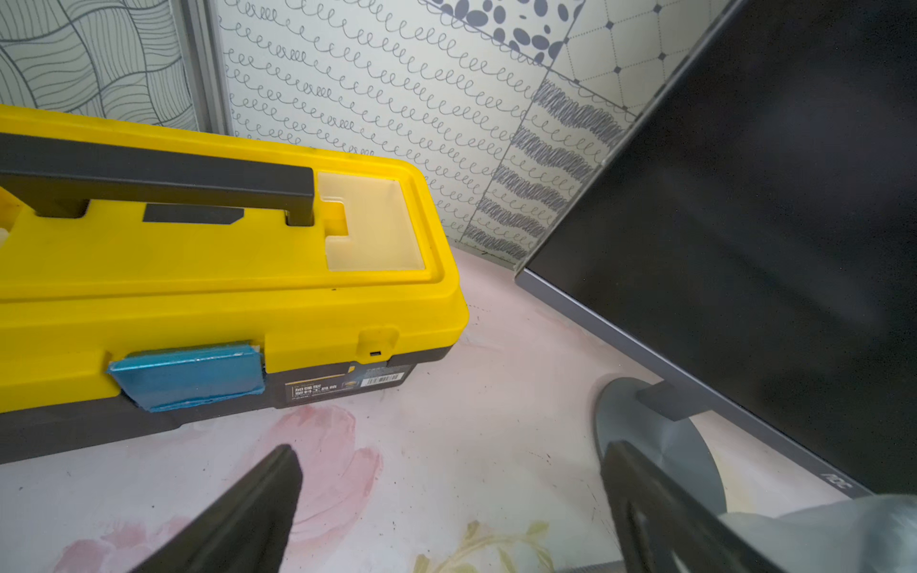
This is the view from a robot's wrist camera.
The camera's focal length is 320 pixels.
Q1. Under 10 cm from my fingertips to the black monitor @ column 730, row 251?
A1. No

